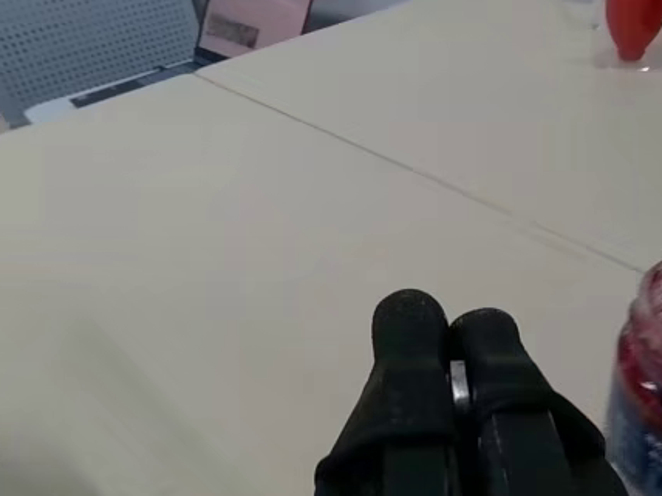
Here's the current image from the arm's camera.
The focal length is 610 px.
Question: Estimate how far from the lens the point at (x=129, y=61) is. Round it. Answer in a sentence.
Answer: Measured from the camera, the point at (x=129, y=61) is 137 centimetres away.

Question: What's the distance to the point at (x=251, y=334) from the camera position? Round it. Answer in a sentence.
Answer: From the viewpoint of this photo, the point at (x=251, y=334) is 28 centimetres away.

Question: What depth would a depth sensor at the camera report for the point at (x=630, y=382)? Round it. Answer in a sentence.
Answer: From the lens, the point at (x=630, y=382) is about 15 centimetres away.

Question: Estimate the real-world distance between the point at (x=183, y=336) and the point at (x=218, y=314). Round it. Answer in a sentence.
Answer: From the point at (x=183, y=336) to the point at (x=218, y=314) it is 2 centimetres.

